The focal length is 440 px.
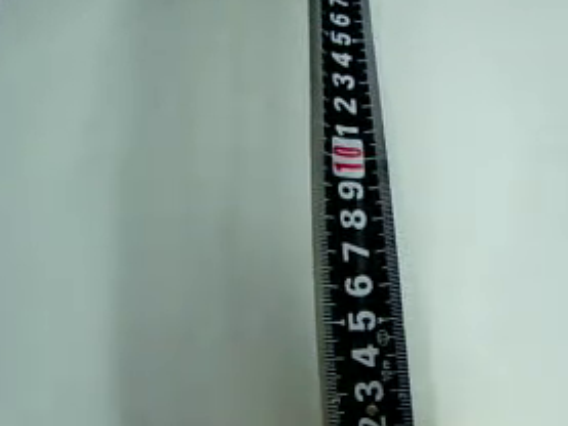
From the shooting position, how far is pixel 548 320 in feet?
0.371

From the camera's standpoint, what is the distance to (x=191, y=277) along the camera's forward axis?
145mm

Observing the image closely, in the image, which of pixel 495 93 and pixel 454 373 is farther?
pixel 495 93

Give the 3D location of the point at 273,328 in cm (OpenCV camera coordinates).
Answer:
(-0.4, 3.6, 13.4)

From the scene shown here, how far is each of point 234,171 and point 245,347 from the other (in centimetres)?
6.0

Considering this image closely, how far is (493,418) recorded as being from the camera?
0.357 feet

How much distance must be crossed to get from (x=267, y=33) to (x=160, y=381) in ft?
0.452

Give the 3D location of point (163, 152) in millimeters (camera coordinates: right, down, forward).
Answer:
(-47, -24, 163)

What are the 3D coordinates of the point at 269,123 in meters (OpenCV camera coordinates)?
(-0.006, -0.032, 0.155)

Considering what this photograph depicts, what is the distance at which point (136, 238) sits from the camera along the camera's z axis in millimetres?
155

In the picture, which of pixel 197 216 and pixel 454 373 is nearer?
pixel 454 373

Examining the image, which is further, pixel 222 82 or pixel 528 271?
pixel 222 82

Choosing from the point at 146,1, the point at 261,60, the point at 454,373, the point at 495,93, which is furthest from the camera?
the point at 146,1

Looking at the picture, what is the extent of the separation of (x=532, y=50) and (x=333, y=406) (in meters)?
0.146

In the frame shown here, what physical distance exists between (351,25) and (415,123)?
45mm

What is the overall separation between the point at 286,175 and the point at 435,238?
0.177 ft

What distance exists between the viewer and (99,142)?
6.85 inches

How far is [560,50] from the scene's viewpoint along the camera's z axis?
0.138 meters

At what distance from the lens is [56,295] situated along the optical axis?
0.159 metres

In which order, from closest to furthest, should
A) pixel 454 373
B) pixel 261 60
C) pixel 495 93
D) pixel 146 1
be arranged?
1. pixel 454 373
2. pixel 495 93
3. pixel 261 60
4. pixel 146 1

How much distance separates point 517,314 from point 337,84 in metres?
0.094

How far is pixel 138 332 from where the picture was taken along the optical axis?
5.71 inches

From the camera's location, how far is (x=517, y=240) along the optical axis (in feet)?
0.402
